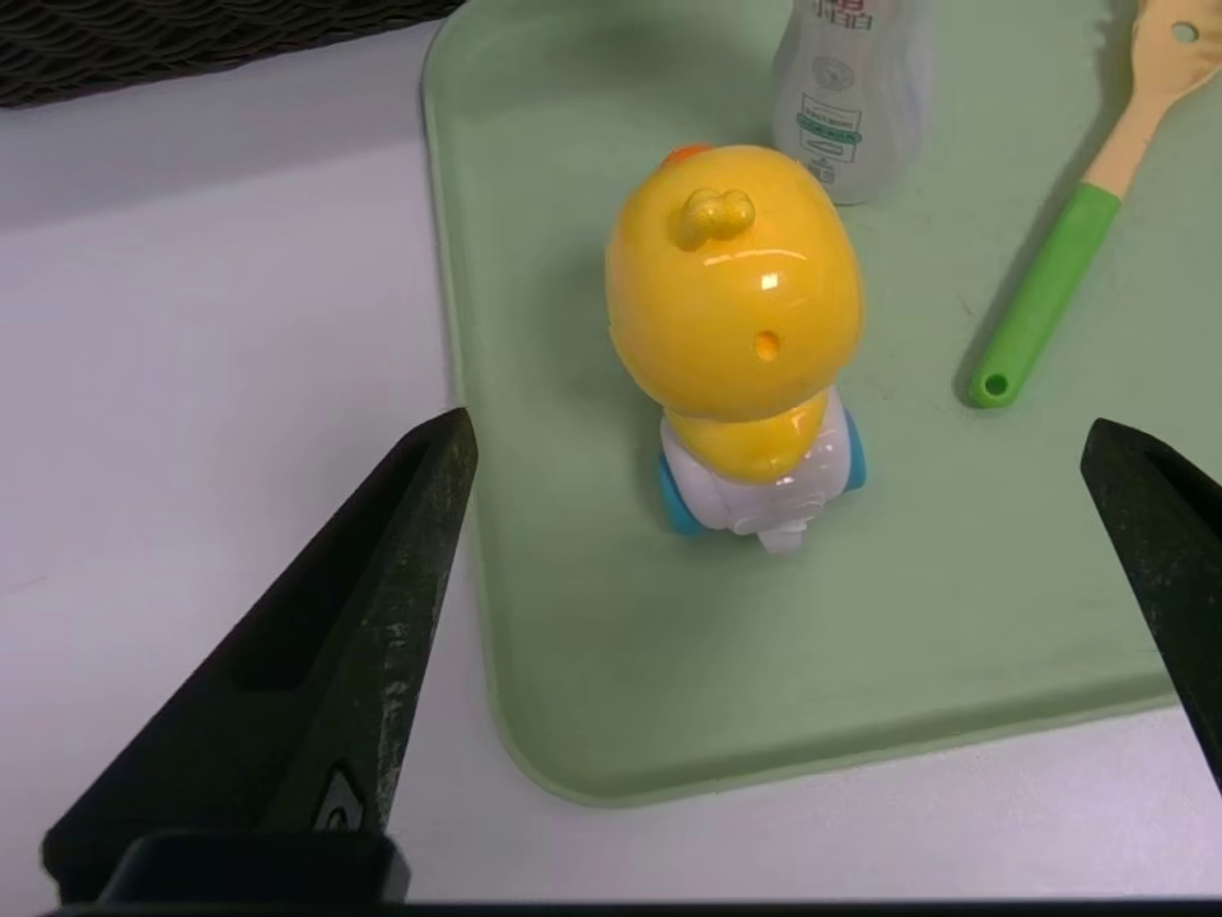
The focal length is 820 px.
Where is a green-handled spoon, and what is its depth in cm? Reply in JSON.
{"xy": [1181, 59], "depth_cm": 26.3}
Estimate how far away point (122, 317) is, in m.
0.275
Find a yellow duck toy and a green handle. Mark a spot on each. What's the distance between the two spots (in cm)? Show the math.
Yellow duck toy: at (735, 284), depth ~ 13.7 cm
Green handle: at (1074, 240), depth ~ 24.5 cm
Offset in the image plane ~ 11.1 cm
Depth offset = 24.5 - 13.7 = 10.8 cm
Straight-line distance = sqrt(offset in the image plane**2 + depth offset**2) = sqrt(11.1**2 + 10.8**2) = 15.5 cm
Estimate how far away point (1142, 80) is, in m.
0.259
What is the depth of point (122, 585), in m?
0.253
